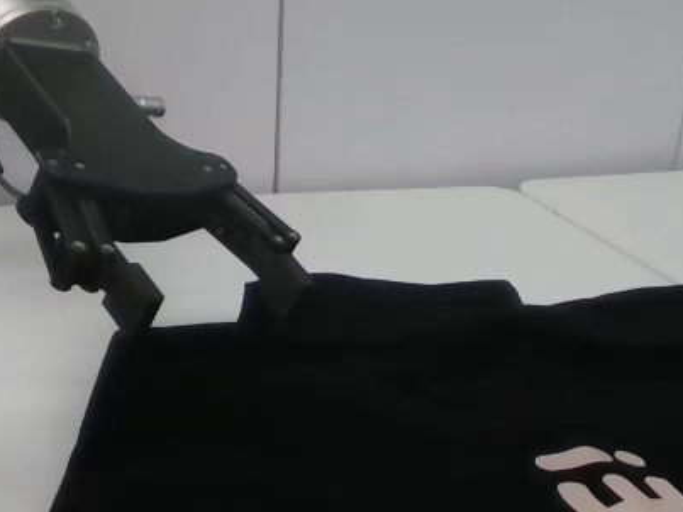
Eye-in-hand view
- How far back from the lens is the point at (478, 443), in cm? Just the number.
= 46.7
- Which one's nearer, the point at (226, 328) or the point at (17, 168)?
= point at (226, 328)
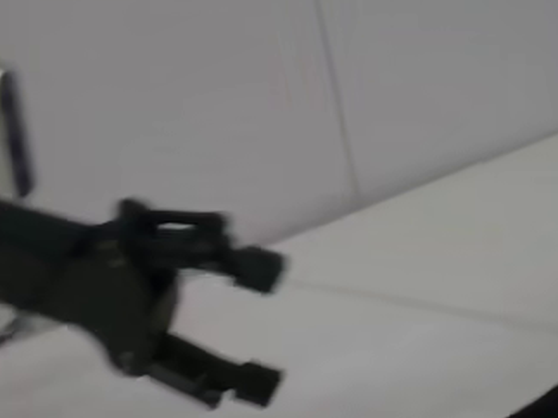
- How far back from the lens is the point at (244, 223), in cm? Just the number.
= 101.2
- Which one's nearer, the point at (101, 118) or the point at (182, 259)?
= point at (182, 259)
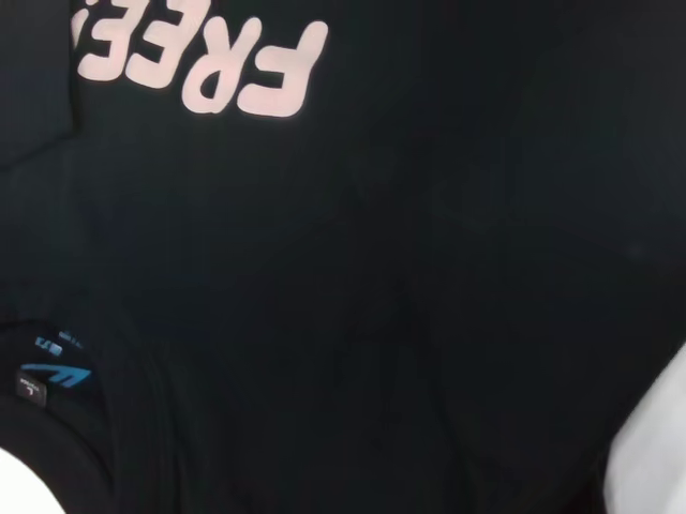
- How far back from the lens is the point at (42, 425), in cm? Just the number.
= 29.2
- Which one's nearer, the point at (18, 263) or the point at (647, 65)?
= point at (647, 65)
